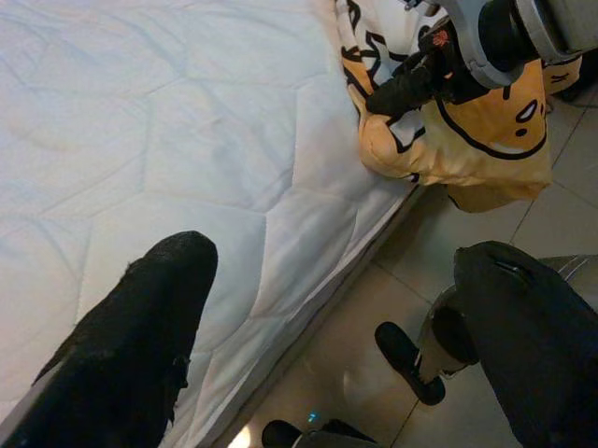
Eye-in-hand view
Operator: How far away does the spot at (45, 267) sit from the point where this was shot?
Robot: 23.7cm
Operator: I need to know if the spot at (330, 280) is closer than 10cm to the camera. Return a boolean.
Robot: false
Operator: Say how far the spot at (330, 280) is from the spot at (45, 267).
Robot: 23.1cm
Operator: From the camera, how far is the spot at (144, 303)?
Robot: 6.8cm
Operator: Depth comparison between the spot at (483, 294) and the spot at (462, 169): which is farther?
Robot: the spot at (462, 169)
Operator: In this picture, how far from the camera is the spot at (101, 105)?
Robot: 29.0cm
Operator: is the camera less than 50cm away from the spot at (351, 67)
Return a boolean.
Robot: true
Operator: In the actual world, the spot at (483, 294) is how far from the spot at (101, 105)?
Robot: 30.2cm
